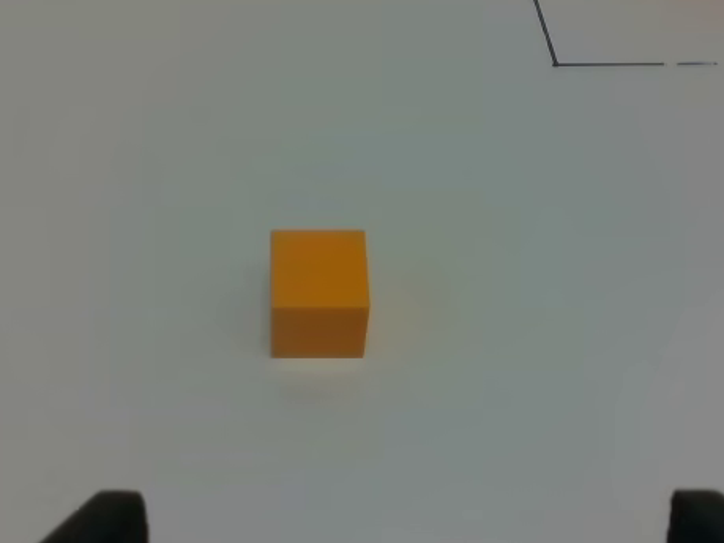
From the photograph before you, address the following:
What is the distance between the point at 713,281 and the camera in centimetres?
44.0

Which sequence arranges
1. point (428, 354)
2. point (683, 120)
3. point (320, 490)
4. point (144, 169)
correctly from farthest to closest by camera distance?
point (683, 120)
point (144, 169)
point (428, 354)
point (320, 490)

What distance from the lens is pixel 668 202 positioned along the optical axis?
1.544 ft

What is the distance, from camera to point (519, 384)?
39.8cm

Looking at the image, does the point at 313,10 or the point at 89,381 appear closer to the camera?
the point at 89,381

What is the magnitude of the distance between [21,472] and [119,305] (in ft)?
0.268

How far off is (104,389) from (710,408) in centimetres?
24.8

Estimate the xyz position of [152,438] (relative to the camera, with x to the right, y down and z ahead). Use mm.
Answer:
(-81, 64, 371)

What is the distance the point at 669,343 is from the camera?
416 millimetres

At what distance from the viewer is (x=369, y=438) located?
377mm

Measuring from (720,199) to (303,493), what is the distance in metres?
0.259

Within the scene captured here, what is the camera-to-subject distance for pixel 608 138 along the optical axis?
496mm

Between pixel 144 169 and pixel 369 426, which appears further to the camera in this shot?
pixel 144 169

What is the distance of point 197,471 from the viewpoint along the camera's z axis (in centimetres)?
36.4

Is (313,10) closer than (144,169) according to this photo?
No

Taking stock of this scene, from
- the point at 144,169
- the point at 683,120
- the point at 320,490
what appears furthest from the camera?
the point at 683,120

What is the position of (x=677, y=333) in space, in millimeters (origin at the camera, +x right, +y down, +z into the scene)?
(139, 28, 420)

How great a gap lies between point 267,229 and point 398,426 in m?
0.117

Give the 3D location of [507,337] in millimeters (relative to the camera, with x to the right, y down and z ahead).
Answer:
(63, 28, 413)

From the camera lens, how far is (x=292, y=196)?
0.455 metres

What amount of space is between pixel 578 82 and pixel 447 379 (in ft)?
0.690

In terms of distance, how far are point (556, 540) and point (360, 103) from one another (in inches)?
9.75

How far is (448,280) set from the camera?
43.0cm
